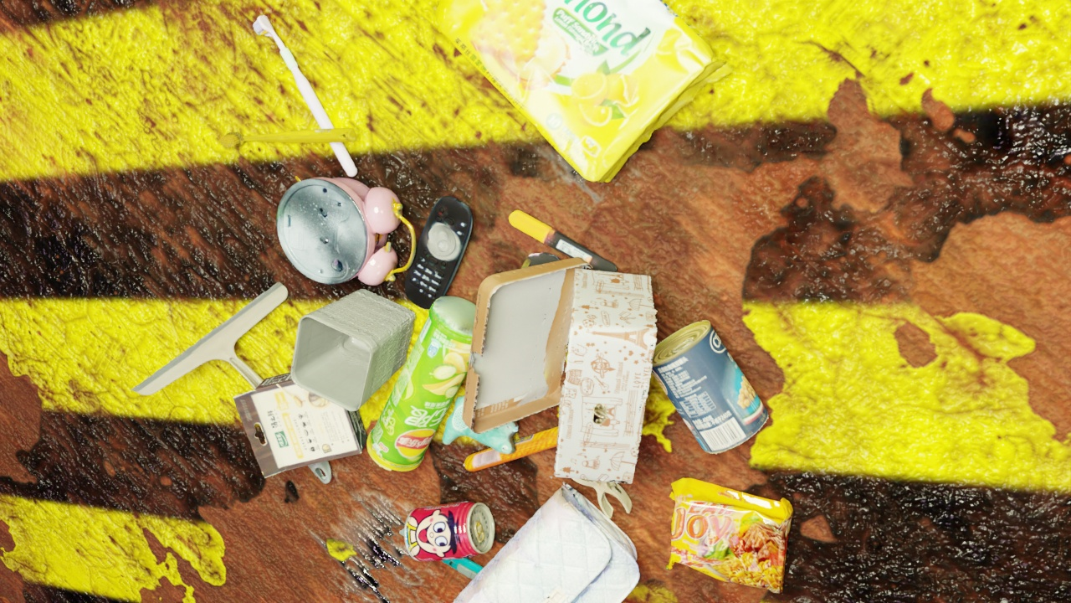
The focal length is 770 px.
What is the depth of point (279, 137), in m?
0.838
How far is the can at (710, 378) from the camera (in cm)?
75.4
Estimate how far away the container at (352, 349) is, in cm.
86.0
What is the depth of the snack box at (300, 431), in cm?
94.5
